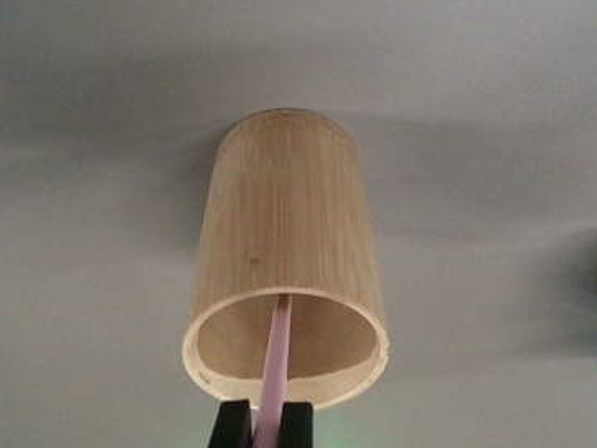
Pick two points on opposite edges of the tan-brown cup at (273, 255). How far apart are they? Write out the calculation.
Actual size ≈ 7.5 cm
Opposite edges: (201, 244), (376, 273)
Apparent size = √((376 − 201)² + (273 − 244)²) = 177 px
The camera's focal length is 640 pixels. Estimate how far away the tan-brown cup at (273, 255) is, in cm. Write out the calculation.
Distance from the camera = focal length × actual size / apparent size = 640 × 7.5 / 177 = 27.1 cm
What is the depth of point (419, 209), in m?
0.372
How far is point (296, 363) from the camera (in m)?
0.291
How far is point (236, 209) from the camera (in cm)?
27.2
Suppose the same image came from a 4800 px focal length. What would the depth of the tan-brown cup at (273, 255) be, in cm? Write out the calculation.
Distance from the camera = focal length × actual size / apparent size = 4800 × 7.5 / 177 = 203.4 cm
